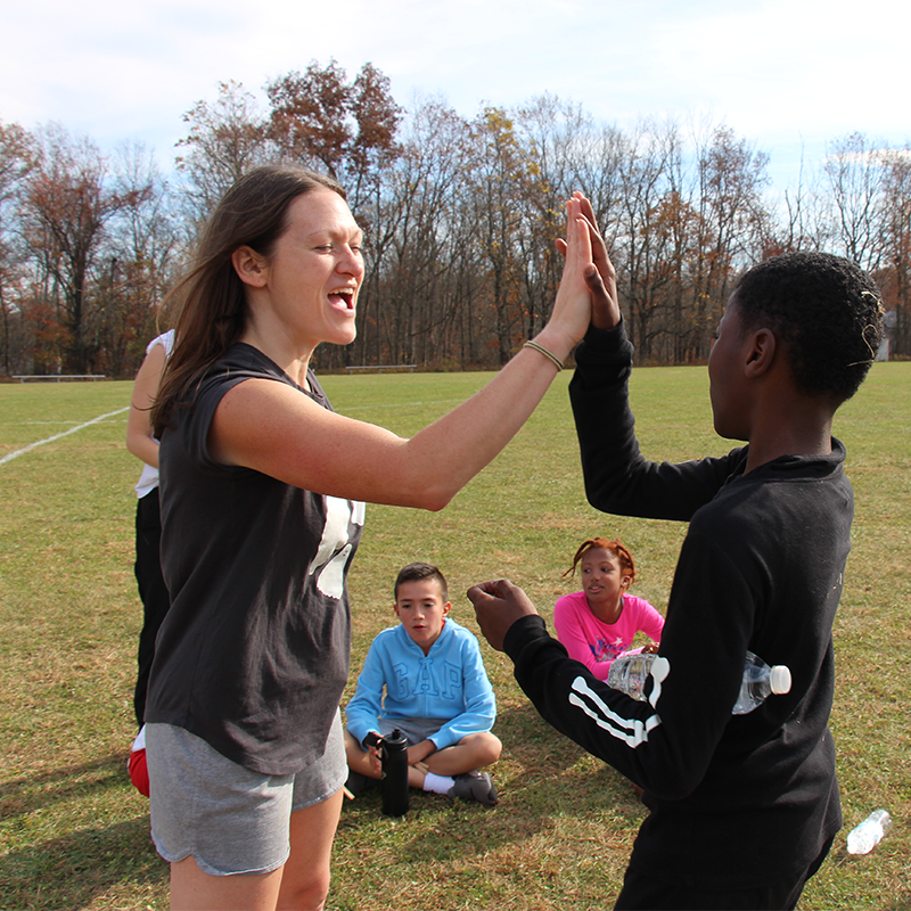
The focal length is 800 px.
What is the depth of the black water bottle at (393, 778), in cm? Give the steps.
Endpoints: (395, 729), (396, 816)
Actual size ≈ 36.1 cm
Apparent size = √((396 - 395)² + (816 - 729)²) = 87 px
Distance = focal length × actual size / apparent size = 800 × 36.1 / 87 = 332.0 cm
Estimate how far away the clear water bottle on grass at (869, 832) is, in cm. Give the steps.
Endpoints: (887, 812), (849, 853)
Actual size ≈ 21.5 cm
Apparent size = √((887 - 849)² + (853 - 812)²) = 56 px
Distance = focal length × actual size / apparent size = 800 × 21.5 / 56 = 307.1 cm
